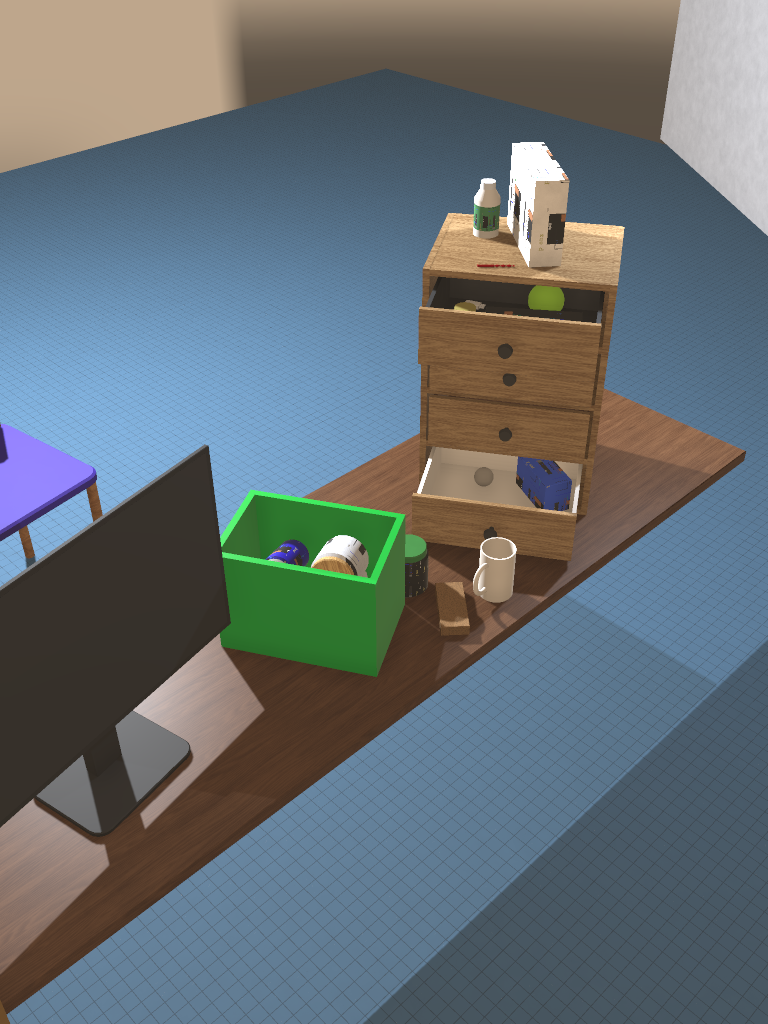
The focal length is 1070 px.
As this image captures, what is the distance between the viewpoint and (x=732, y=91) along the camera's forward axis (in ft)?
17.491

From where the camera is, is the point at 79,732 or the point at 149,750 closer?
the point at 79,732

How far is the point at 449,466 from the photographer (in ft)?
7.934

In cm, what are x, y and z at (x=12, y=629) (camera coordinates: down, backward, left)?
(15.8, -143.8, 50.0)

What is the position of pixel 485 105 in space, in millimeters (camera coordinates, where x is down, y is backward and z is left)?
(-2594, -6810, -648)

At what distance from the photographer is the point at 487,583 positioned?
2.054m

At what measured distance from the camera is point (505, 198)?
5526 mm

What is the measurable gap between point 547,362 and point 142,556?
2.670 feet

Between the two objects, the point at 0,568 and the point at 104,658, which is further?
the point at 0,568

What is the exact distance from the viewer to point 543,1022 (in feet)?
6.794

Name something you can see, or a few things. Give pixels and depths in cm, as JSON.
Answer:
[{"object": "ball", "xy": [483, 476], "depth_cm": 232.7}, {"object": "box", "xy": [544, 483], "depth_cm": 223.2}]

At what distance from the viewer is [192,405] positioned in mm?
3908

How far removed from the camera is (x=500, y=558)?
209.1cm

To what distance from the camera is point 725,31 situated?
5.344 metres

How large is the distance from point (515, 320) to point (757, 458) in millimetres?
1996

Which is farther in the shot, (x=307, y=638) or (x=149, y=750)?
(x=307, y=638)

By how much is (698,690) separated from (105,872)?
1698 mm

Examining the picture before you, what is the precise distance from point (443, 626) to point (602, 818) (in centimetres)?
77.7
